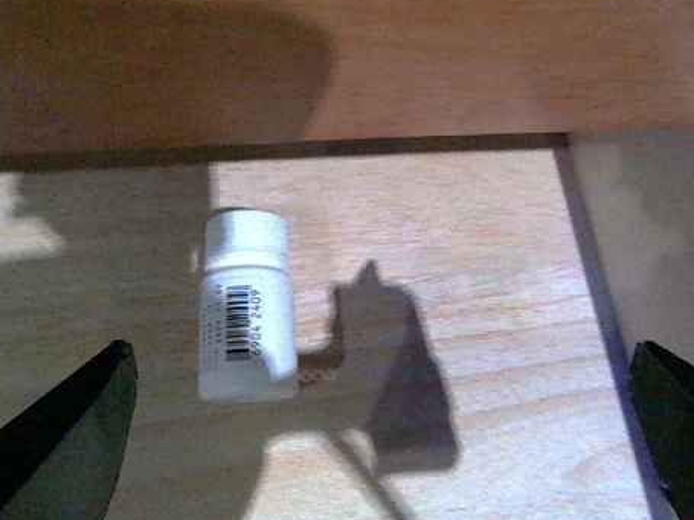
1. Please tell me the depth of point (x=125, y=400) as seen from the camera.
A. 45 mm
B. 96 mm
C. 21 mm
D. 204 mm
B
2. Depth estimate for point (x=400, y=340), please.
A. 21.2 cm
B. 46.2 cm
A
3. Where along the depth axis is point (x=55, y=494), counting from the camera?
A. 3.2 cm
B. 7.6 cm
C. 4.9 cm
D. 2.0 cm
B
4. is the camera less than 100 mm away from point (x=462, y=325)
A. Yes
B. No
B
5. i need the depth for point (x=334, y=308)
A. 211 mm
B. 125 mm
A
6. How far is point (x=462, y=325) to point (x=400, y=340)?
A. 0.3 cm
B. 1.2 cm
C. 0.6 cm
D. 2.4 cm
D
